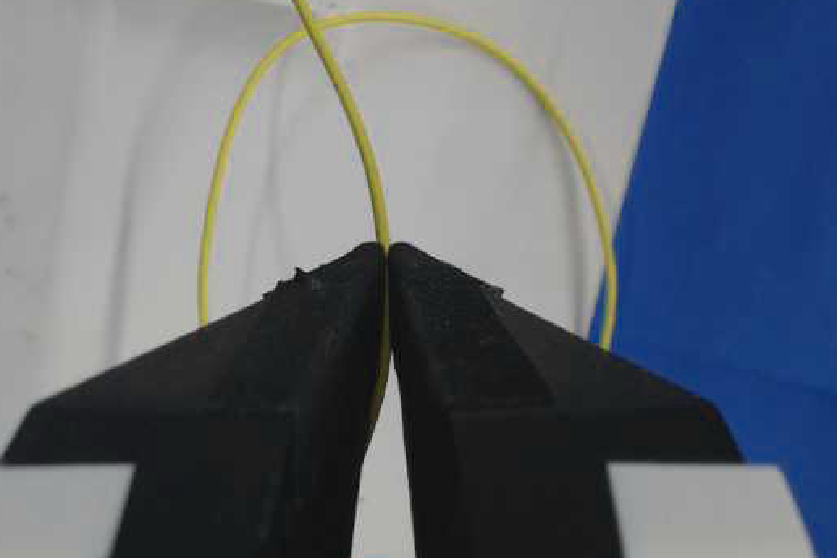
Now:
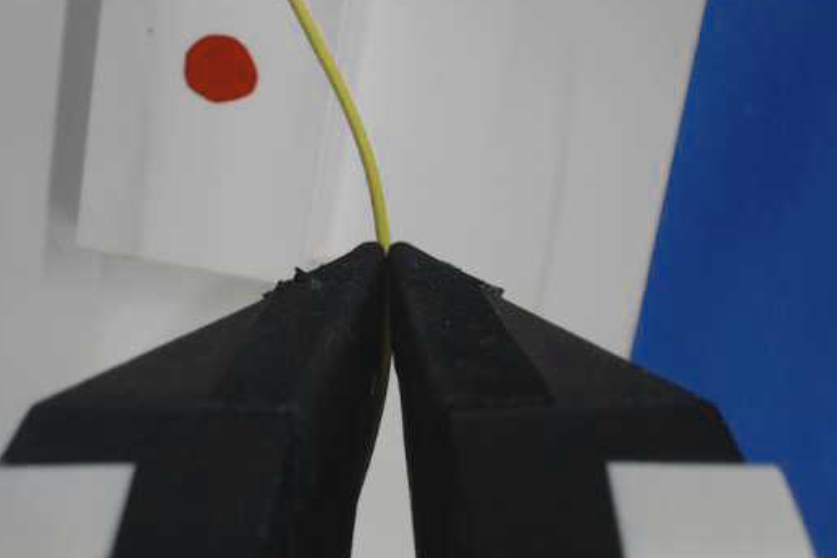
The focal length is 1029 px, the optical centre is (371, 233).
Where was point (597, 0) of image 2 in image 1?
out of view
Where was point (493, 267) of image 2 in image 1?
[501, 38]
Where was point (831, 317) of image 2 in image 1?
[824, 113]
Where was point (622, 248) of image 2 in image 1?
[628, 27]
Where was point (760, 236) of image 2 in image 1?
[760, 27]
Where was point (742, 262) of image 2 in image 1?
[742, 52]
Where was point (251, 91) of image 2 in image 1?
out of view
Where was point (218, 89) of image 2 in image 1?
out of view
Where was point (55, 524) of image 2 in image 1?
on the gripper
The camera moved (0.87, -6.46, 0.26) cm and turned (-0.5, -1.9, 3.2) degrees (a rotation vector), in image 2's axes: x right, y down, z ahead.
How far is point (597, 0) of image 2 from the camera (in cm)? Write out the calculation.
In image 1: out of view, so can't triangulate
Depth by eye ≈ 25.7 cm
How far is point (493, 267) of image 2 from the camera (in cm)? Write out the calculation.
In image 1: (501, 38)
Lens distortion: small
Corrected for the turn = (501, 38) rotated by (0.5, 1.9, -3.2) degrees = (525, 20)
Disparity in y = 20 - 267 = -247 px
Pixels from centre = 20 - 233 = -213 px
Depth = (focal length × move down - pixels from centre × move ahead) / disparity = (1029 × (-6.46) - (-213) × 0.26) / (-247) = (-6647.34 - (-55.38)) / (-247) = -6591.96 / (-247) = 26.7 cm
